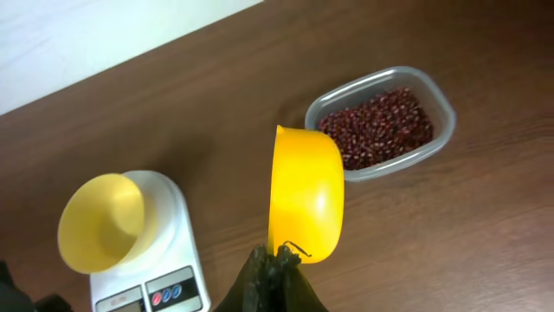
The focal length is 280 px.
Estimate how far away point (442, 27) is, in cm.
44.2
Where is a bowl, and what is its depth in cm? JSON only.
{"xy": [349, 95], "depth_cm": 35.9}
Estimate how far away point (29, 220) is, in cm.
46.3
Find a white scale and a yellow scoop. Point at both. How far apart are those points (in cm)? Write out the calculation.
White scale: at (152, 284), depth ≈ 36.2 cm
Yellow scoop: at (306, 206), depth ≈ 9.5 cm
Offset across the image ≈ 22.6 cm
Depth offset = 36.2 - 9.5 = 26.7 cm
Straight-line distance = √(offset across the image² + depth offset²) = √(22.6² + 26.7²) = 35.0 cm
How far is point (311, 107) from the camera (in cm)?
35.1
